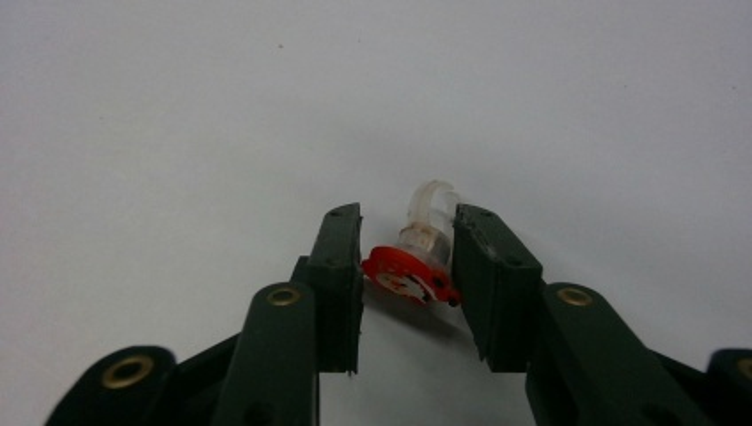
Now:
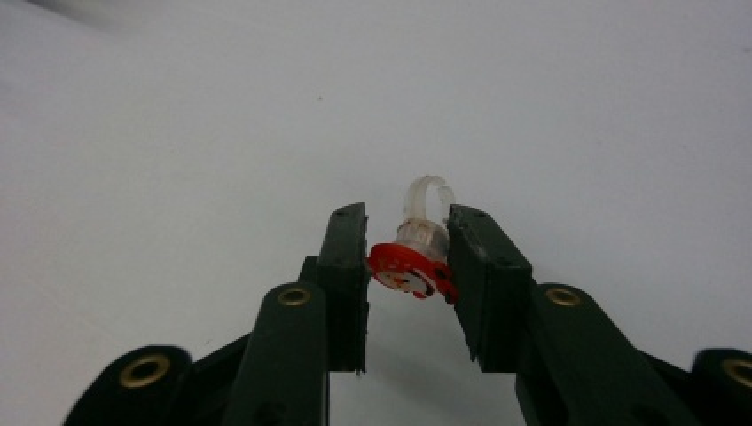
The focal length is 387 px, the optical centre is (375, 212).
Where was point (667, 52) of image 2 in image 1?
out of view
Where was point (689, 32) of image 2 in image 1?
out of view
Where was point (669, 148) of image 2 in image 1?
[709, 86]
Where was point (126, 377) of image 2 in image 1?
on the gripper
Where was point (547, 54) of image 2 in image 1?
out of view
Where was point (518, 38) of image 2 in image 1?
out of view
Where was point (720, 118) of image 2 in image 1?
out of view
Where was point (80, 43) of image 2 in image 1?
out of view
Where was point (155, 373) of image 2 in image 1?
on the gripper
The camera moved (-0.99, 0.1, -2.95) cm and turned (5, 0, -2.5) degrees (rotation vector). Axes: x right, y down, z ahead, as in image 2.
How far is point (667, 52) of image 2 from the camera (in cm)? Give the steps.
In image 1: out of view, so can't triangulate
Depth ≈ 19.4 cm
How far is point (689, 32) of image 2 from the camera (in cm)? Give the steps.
In image 1: out of view, so can't triangulate
Depth ≈ 20.1 cm
